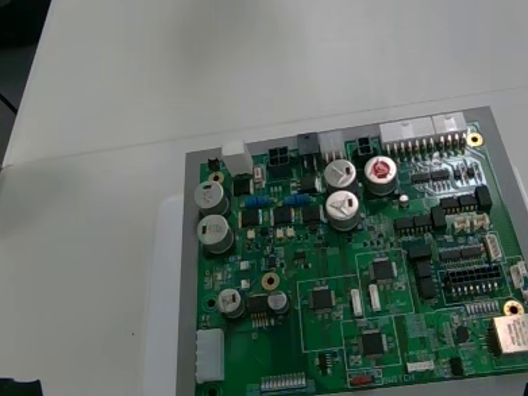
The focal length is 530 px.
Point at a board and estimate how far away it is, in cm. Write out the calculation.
Position in the image: (443, 272)
Edge pixels: (197, 279), (518, 243)
Size in the image = sqrt((518 - 197)^2 + (279 - 243)^2) = 323 px
Physical size ≈ 17.1 cm
Depth = focal length * physical size / size in the image = 530 * 17.1 / 323 = 28.1 cm
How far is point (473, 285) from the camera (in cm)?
26.5
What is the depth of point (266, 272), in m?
0.289
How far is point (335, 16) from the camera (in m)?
0.595
